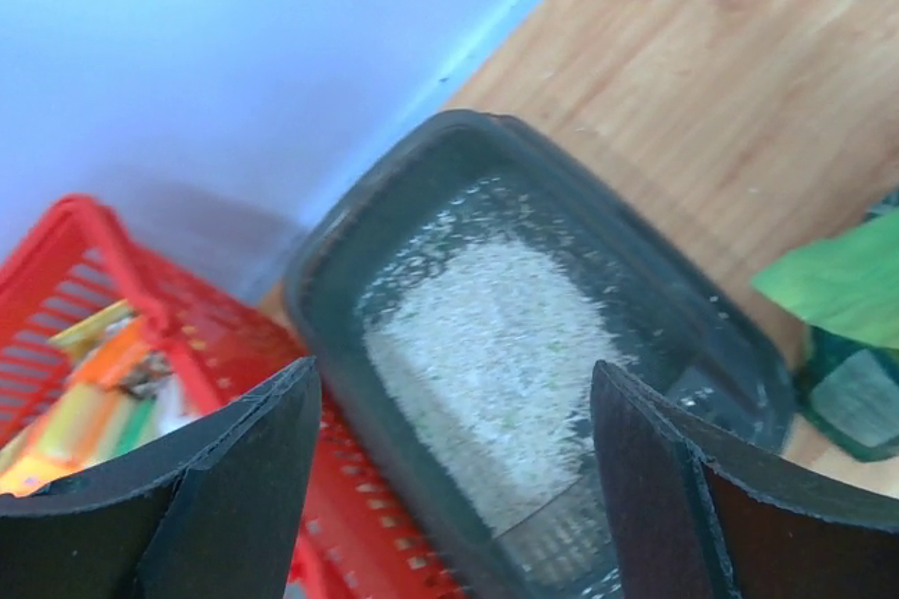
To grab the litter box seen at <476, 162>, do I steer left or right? Right
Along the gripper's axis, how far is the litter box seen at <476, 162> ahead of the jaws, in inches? Approx. 13.2 in
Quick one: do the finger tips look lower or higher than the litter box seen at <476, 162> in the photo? Lower
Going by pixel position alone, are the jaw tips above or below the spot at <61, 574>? Above
